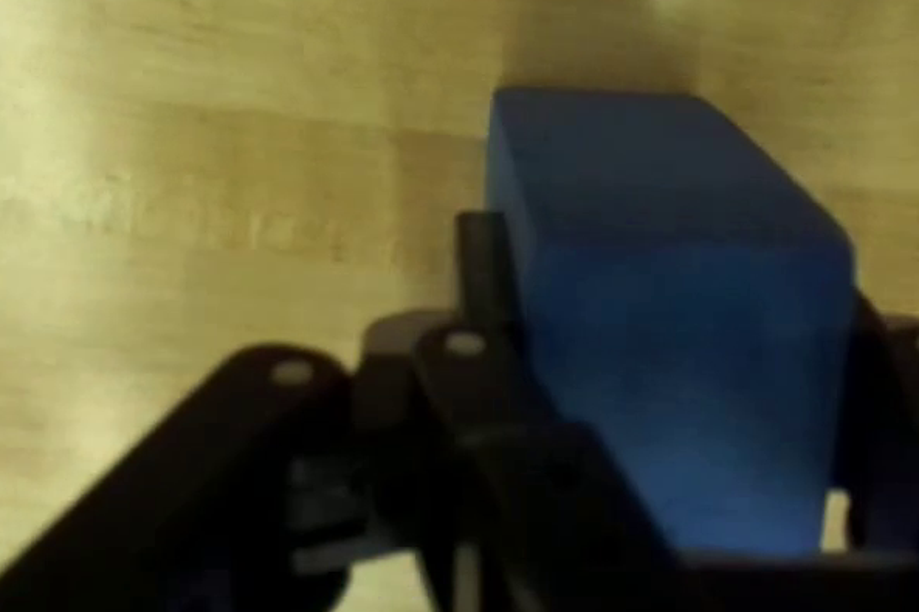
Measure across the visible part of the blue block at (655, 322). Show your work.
Real span: about 3.8 cm
Opposite edges: (524, 316), (849, 331)
Apparent span = sqrt((849 - 524)^2 + (331 - 316)^2) = 325 px
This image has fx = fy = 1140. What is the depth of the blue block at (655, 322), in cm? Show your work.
Depth = focal length * real span / apparent span = 1140 * 3.8 / 325 = 13.3 cm
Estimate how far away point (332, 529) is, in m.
0.12
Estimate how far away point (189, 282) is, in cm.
21.3
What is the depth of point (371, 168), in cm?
20.5
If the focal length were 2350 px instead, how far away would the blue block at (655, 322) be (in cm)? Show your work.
Depth = focal length * real span / apparent span = 2350 * 3.8 / 325 = 27.5 cm
